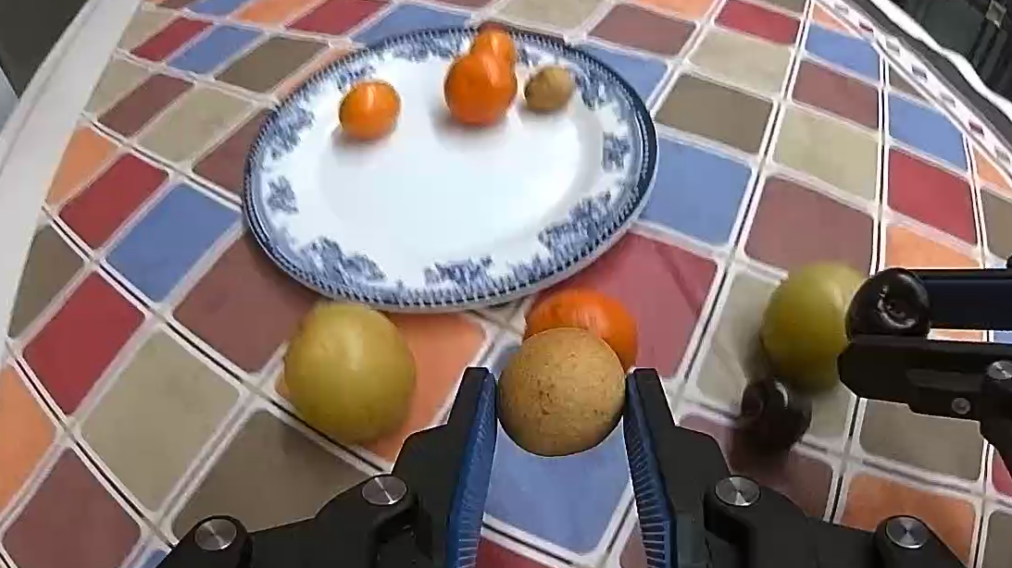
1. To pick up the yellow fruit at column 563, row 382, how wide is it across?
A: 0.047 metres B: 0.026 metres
B
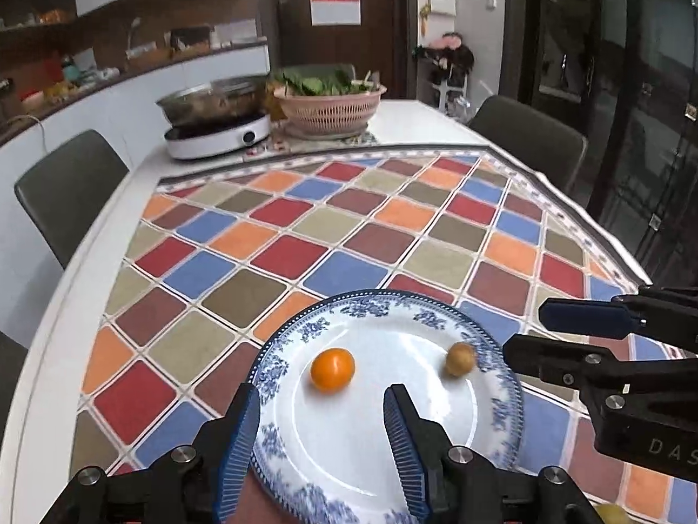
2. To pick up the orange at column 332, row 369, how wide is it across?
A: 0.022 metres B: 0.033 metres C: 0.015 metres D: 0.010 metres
B
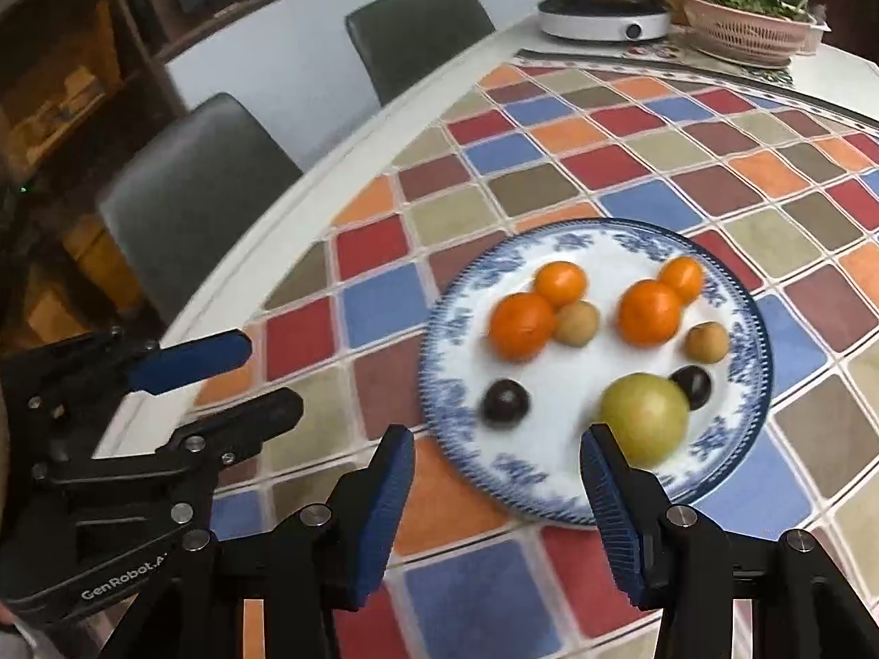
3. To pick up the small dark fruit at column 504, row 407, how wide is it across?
0.025 metres
